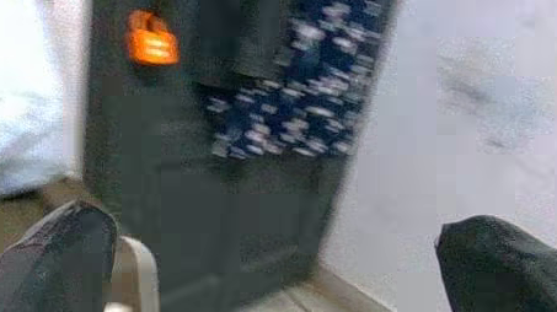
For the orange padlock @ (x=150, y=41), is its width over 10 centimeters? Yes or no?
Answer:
No
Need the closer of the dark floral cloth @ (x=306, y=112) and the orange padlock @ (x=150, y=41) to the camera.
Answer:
orange padlock
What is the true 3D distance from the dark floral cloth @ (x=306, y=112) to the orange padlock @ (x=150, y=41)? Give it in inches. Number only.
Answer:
16
